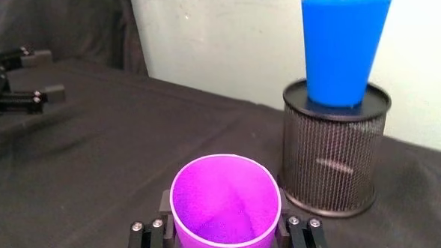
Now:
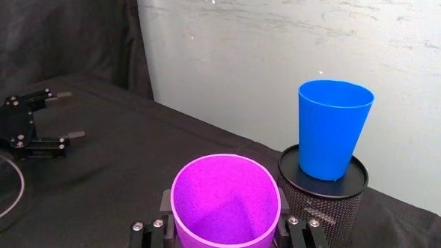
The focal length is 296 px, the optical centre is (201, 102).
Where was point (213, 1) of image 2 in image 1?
out of view
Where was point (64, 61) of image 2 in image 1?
[54, 46]
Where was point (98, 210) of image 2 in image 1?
[84, 176]
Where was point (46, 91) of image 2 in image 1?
[22, 49]
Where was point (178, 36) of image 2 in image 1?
[172, 17]
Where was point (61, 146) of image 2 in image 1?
[36, 99]
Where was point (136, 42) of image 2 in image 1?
[129, 27]
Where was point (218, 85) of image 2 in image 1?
[216, 64]
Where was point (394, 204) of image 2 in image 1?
[418, 150]
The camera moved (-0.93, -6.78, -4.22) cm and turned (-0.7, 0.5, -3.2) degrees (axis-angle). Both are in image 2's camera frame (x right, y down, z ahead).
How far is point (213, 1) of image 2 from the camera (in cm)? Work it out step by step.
Same point in image 1: out of view, so can't triangulate
Depth by eye ≈ 83.4 cm
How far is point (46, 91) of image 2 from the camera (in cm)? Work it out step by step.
Same point in image 1: (22, 49)
Lens distortion: small
Without the rotation = (22, 49) rotated by (0.7, -0.5, 3.2) degrees = (21, 35)
Parallax in y = 35 - 91 = -56 px
Pixels from centre = 35 - 102 = -67 px
Depth = (focal length * move down - pixels from centre * move ahead) / parallax = (296 * (-6.78) - (-67) * (-4.22)) / (-56) = (-2006.88 - 282.74) / (-56) = -2289.62 / (-56) = 40.9 cm
